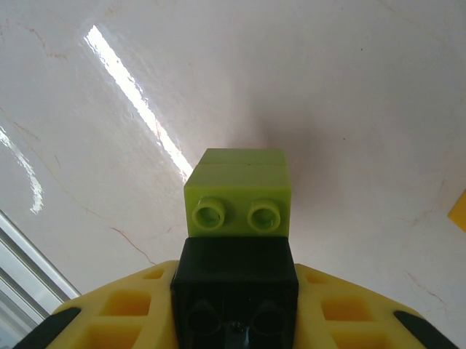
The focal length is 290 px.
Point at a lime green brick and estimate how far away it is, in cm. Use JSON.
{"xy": [240, 198], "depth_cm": 8.3}
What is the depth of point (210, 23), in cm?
13.5
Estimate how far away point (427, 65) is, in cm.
13.2
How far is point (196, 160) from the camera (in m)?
0.164
